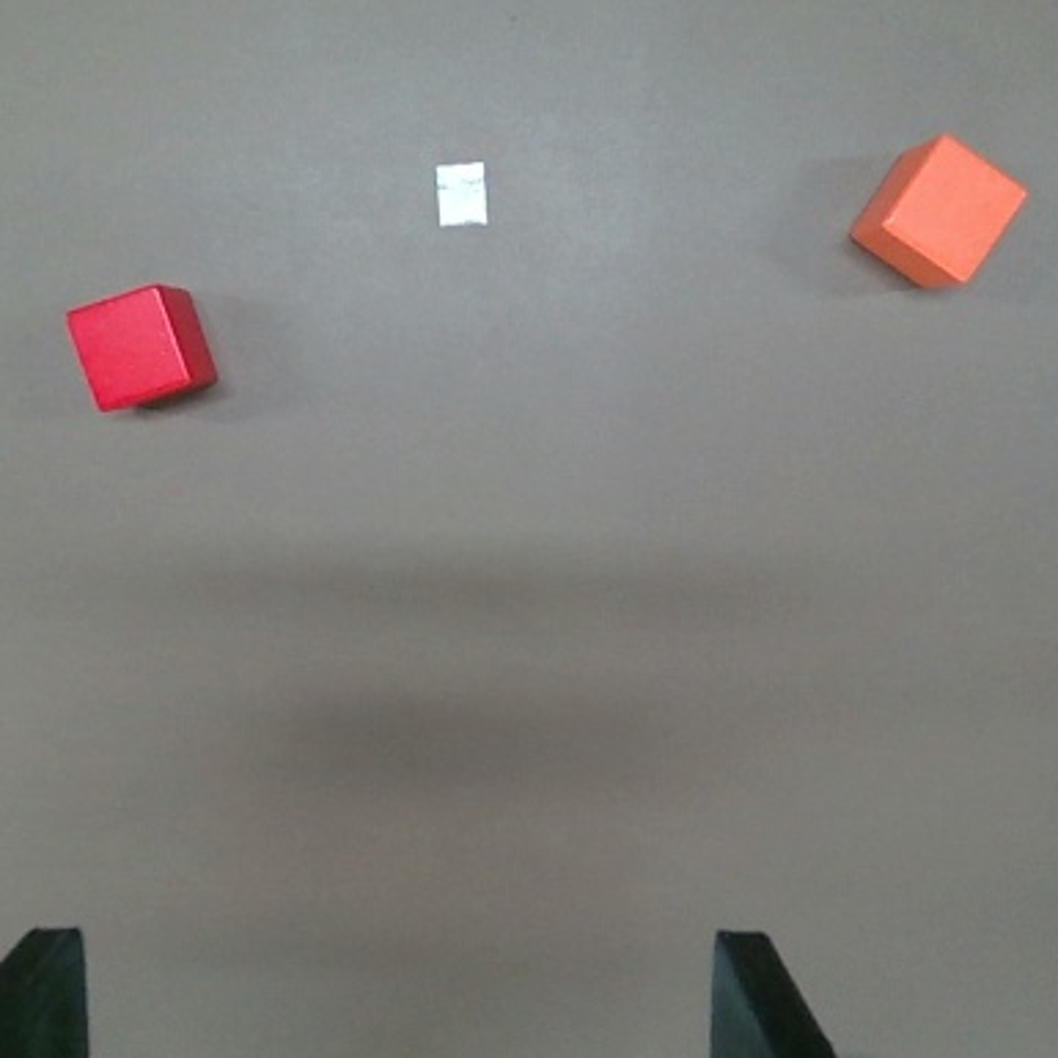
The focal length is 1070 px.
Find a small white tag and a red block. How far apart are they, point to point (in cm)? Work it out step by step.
Small white tag: pixel (457, 182), depth ~ 53.6 cm
Red block: pixel (141, 342), depth ~ 50.5 cm
Offset in the image plane ~ 17.3 cm
Depth offset = 53.6 - 50.5 = 3.1 cm
Total distance = sqrt(offset in the image plane**2 + depth offset**2) = sqrt(17.3**2 + 3.1**2) = 17.6 cm
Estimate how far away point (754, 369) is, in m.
0.551
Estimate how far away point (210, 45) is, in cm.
52.5
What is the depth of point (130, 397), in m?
0.513
